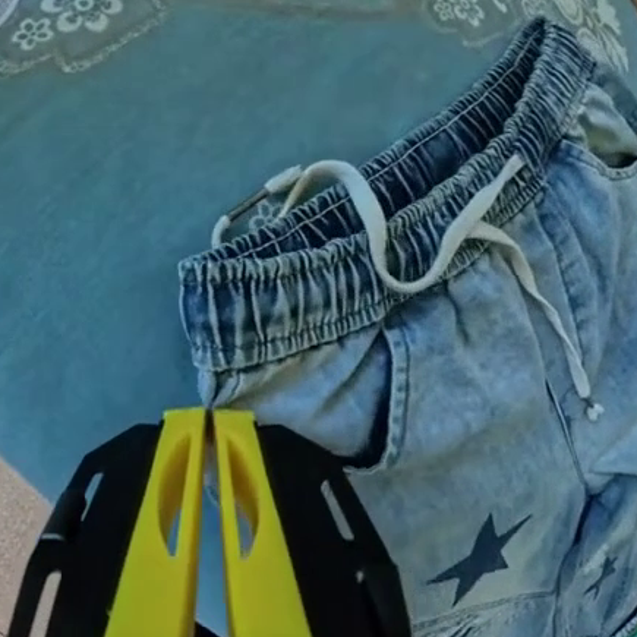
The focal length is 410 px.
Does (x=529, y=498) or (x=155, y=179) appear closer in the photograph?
(x=155, y=179)

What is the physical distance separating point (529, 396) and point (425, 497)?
0.10 m

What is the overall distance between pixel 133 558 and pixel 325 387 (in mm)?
139

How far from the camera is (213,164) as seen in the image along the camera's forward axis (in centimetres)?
18.7

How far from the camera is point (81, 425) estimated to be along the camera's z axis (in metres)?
0.17

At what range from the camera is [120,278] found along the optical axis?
17.2 centimetres

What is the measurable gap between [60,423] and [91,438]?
1.7 cm

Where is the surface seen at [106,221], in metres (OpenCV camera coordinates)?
(-0.091, -0.047, 0.167)

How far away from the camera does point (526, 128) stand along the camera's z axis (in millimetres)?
244

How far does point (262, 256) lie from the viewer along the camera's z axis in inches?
7.06

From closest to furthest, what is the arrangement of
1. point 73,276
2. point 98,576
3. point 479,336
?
point 98,576 → point 73,276 → point 479,336

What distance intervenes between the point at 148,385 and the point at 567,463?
33.3 cm

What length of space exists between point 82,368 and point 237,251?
89 mm

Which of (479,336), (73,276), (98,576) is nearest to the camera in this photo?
(98,576)

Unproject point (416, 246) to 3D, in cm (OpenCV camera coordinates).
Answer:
(5.0, -3.7, 21.1)

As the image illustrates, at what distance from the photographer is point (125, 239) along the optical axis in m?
0.17

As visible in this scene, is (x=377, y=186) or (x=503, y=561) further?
(x=503, y=561)

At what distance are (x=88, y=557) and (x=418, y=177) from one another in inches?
8.88

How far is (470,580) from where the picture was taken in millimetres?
292

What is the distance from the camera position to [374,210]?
0.19m

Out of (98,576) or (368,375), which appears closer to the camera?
(98,576)

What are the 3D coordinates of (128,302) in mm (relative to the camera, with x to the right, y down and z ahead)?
(-85, -10, 174)

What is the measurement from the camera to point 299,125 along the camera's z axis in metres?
0.20
